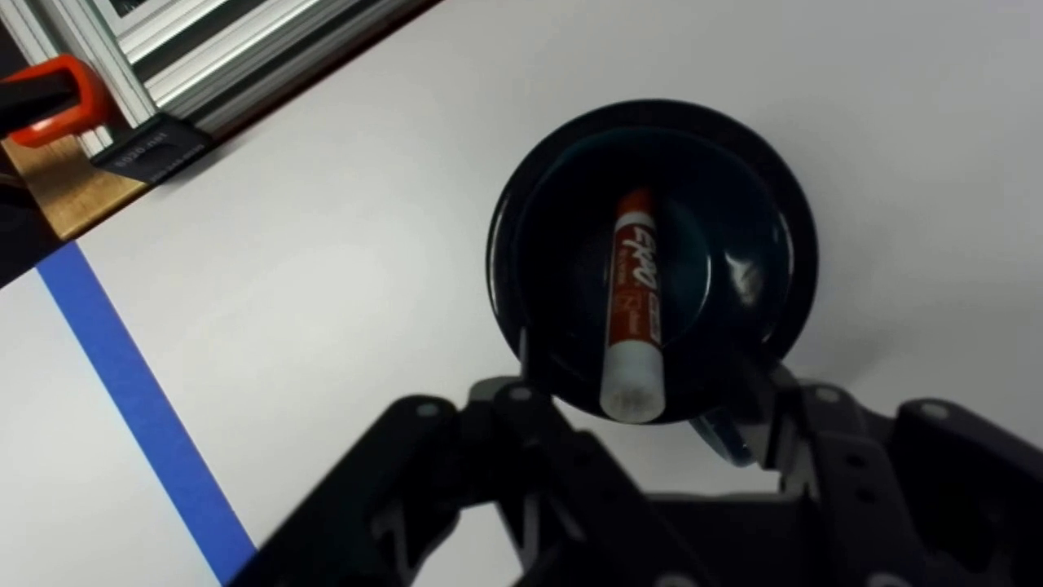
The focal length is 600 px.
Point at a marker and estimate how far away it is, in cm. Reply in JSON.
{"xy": [634, 298], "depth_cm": 19.5}
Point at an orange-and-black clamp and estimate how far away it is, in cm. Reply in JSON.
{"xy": [65, 102], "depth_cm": 24.9}
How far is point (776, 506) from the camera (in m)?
0.095
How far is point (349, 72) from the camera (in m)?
0.293
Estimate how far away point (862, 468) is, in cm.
9.4
